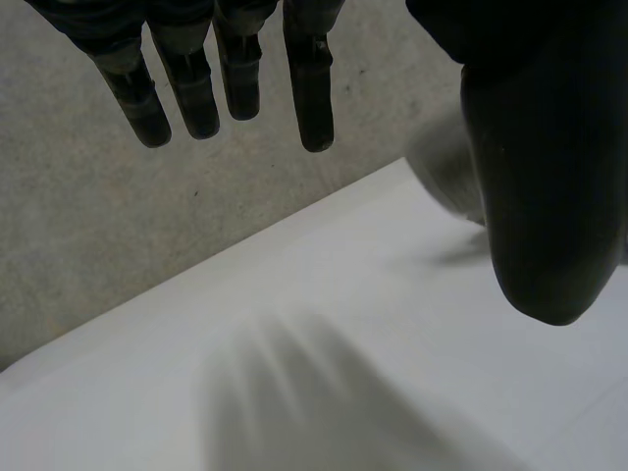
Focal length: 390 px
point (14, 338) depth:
537 mm
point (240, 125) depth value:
605 mm
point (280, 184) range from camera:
642 mm
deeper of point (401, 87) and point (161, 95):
point (401, 87)
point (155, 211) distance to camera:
579 mm
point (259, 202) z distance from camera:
634 mm
